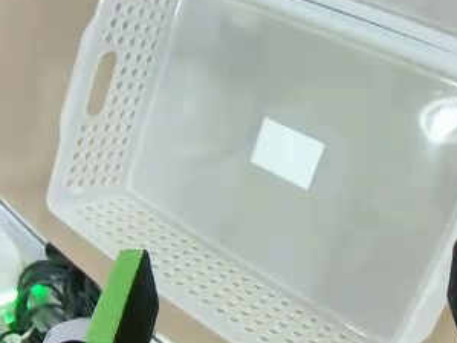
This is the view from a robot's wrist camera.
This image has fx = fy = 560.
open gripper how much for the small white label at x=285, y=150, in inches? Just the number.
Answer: 1.9
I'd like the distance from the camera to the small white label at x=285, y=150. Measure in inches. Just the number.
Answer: 15.2
